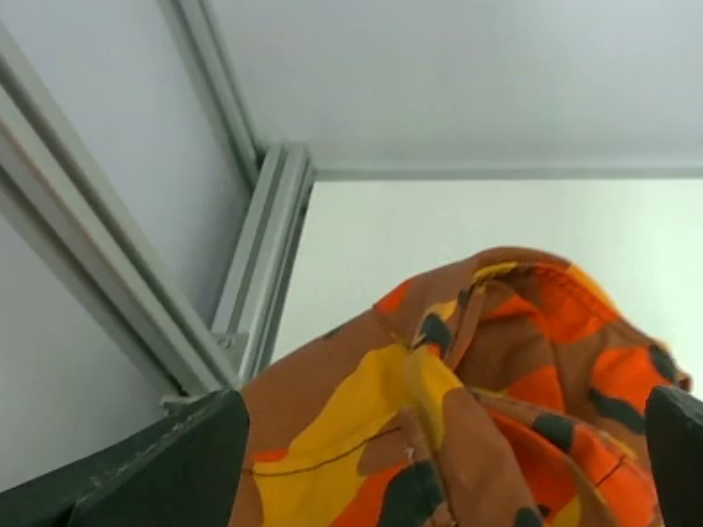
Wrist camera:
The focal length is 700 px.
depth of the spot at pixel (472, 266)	33 cm
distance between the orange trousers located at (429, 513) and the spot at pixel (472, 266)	12 cm
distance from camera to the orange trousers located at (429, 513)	27 cm
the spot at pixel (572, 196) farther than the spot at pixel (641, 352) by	34 cm
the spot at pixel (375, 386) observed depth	31 cm
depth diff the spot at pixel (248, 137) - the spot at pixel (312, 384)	39 cm
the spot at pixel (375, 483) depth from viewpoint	28 cm
